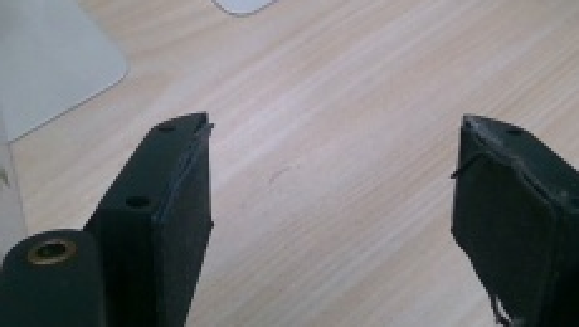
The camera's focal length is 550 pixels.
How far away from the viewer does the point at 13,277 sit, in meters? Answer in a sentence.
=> The distance from the camera to the point at 13,277 is 0.066 m.
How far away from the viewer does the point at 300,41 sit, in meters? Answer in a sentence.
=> The distance from the camera to the point at 300,41 is 0.221 m.
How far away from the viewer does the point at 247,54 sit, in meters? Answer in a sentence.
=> The distance from the camera to the point at 247,54 is 0.216 m.
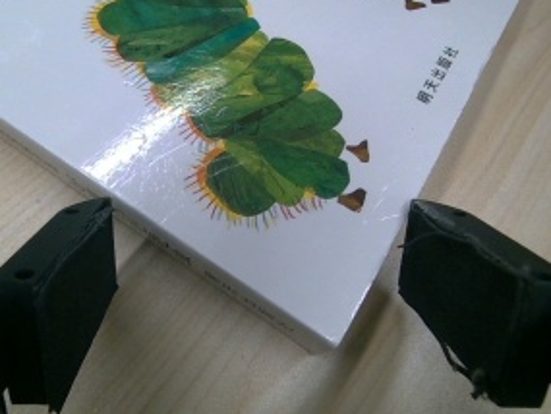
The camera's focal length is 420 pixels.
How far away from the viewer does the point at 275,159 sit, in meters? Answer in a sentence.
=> The distance from the camera to the point at 275,159 is 0.104 m.
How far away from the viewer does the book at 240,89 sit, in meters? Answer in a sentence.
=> The distance from the camera to the book at 240,89 is 0.116 m.
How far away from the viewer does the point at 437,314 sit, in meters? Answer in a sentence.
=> The distance from the camera to the point at 437,314 is 0.091 m.
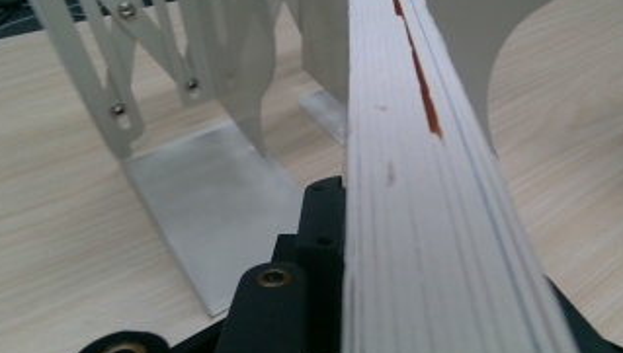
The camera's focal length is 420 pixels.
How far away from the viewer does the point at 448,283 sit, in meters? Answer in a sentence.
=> The distance from the camera to the point at 448,283 is 0.062 m.
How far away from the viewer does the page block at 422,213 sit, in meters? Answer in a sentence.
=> The distance from the camera to the page block at 422,213 is 0.072 m.
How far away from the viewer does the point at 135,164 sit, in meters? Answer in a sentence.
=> The distance from the camera to the point at 135,164 is 0.289 m.
